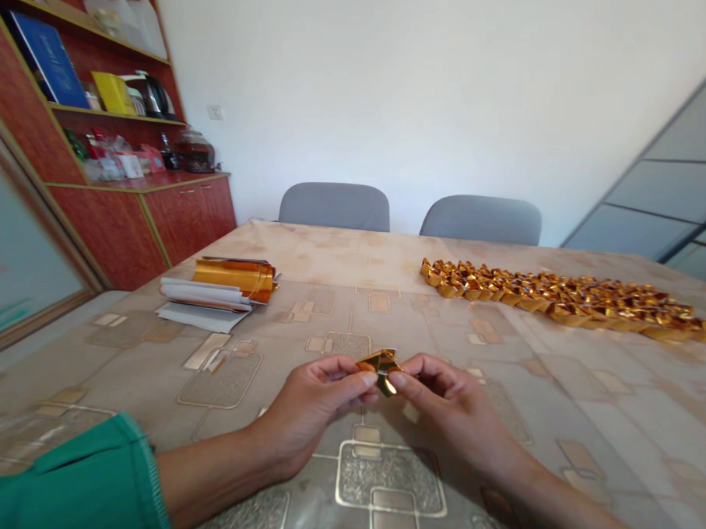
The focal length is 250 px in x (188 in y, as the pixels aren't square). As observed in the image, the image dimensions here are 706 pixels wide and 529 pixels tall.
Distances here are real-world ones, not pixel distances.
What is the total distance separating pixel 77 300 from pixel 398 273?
179.3cm

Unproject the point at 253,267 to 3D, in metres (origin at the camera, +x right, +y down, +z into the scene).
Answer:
(-0.184, 0.007, 0.445)

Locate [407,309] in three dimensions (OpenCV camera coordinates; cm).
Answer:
(9.7, 10.5, 44.4)

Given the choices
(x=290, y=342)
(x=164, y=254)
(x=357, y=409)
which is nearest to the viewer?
(x=357, y=409)

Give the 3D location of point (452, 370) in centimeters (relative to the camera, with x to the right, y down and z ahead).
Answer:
(8.8, 12.6, 22.7)

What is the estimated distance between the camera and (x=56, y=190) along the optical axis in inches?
39.64

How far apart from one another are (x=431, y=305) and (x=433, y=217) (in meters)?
0.53

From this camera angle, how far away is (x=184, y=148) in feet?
4.70

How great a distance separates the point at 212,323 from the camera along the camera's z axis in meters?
0.35

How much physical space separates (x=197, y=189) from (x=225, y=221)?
463 mm

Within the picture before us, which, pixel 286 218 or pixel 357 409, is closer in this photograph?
pixel 357 409

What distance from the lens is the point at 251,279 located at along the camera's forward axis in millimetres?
434

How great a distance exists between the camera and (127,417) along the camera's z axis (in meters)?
0.22

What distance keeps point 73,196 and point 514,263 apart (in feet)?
5.74

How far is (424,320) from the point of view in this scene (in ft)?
1.38

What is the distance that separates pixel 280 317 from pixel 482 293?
0.38 metres

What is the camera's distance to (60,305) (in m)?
1.25

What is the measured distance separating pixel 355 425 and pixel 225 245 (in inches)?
22.14

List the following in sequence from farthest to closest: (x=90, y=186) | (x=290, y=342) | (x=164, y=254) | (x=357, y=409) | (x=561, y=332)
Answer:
(x=164, y=254) → (x=90, y=186) → (x=561, y=332) → (x=290, y=342) → (x=357, y=409)

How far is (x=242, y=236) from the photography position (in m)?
0.67

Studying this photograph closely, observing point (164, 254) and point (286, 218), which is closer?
point (286, 218)

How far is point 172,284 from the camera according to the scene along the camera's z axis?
0.35 m

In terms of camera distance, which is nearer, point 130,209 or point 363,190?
point 363,190
